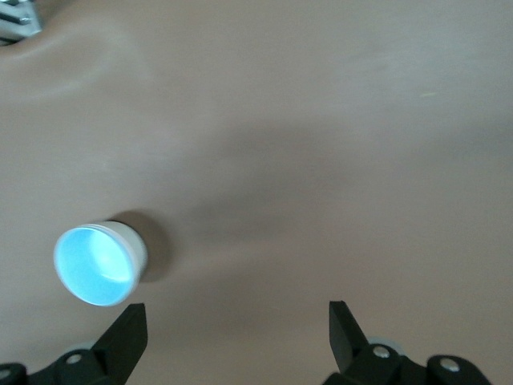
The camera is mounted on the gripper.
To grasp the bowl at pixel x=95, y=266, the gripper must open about 12 centimeters.
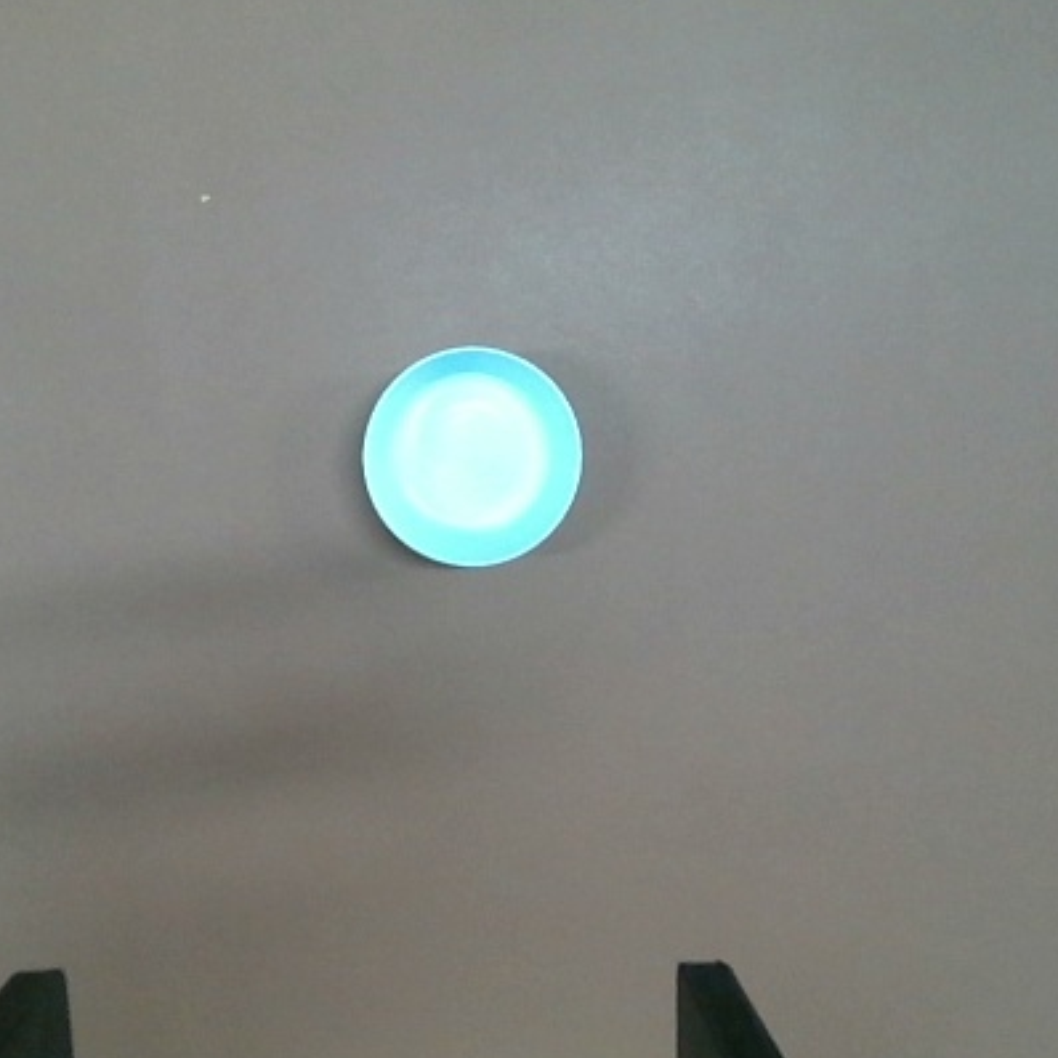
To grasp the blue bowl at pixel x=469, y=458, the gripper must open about 12 centimeters.
